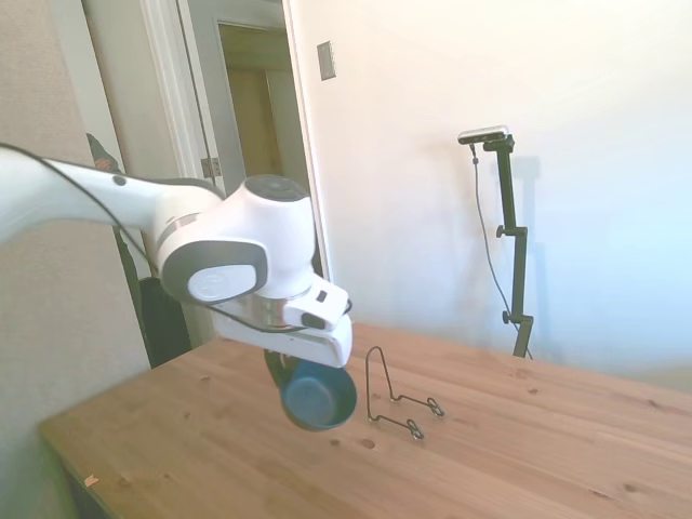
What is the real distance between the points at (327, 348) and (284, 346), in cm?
6.4
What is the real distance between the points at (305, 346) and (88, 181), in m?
0.33
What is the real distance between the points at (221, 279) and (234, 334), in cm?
18.8
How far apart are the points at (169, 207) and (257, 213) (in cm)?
12.3
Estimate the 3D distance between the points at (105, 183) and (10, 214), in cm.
12.1
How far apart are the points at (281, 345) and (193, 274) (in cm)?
20.6
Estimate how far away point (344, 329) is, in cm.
56.6
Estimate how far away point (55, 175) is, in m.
0.42
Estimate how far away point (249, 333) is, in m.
0.61
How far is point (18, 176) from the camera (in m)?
0.37
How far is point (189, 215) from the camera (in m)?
0.48
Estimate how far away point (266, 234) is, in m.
0.47
